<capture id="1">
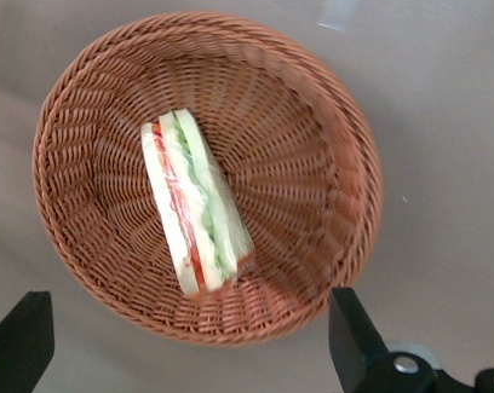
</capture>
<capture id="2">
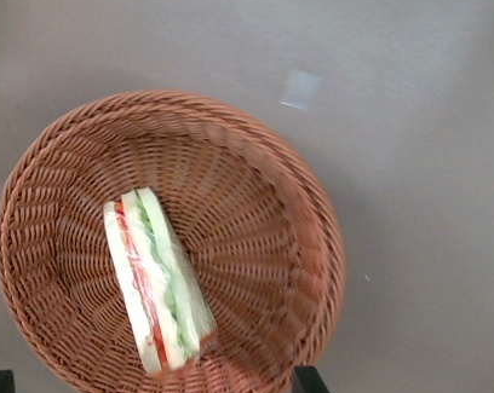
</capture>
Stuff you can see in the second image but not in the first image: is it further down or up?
up
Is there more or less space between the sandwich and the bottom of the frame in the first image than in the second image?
more
